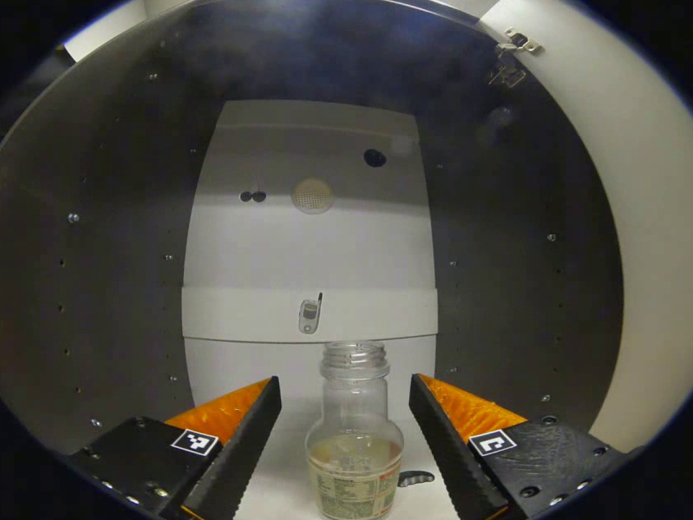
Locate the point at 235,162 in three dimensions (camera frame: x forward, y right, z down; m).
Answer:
(0.325, -0.157, -0.157)

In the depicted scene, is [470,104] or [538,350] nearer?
[538,350]

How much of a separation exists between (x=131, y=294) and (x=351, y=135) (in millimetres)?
368

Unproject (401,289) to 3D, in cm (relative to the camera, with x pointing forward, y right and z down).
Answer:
(34.8, 7.4, 4.5)

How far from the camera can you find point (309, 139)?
350 mm

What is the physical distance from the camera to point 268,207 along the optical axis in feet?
1.078

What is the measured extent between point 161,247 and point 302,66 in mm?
323

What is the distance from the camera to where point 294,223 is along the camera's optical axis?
333 millimetres

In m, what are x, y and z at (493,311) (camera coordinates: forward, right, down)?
(0.240, 0.154, 0.061)

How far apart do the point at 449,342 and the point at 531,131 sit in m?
0.300

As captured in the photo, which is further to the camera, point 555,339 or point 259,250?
point 259,250

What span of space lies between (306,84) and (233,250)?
0.995 ft

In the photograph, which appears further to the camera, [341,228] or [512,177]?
[341,228]

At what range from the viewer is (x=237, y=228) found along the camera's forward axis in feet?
1.043

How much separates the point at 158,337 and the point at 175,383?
71 millimetres

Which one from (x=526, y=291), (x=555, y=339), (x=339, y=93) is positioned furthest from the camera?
(x=339, y=93)

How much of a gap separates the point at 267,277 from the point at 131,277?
0.171 metres

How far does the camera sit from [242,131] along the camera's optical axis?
0.331m

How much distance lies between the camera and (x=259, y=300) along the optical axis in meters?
0.311

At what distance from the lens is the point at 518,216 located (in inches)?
8.05

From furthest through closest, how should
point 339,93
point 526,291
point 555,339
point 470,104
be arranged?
point 339,93 → point 470,104 → point 526,291 → point 555,339

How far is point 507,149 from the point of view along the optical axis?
0.204 m

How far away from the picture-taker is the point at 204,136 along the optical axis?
295 mm
